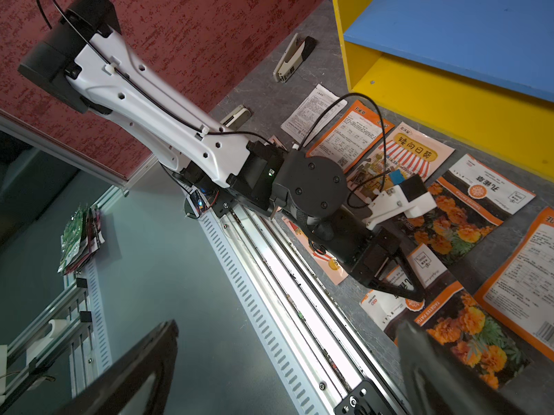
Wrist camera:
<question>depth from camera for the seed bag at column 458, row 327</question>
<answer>The depth of the seed bag at column 458, row 327 is 11.2 inches.</answer>
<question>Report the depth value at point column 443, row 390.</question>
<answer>Point column 443, row 390 is at a depth of 2.6 inches.</answer>
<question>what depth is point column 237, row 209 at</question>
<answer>From the lens, point column 237, row 209 is about 22.6 inches away.</answer>
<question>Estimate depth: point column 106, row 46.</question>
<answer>Point column 106, row 46 is at a depth of 8.7 inches.</answer>
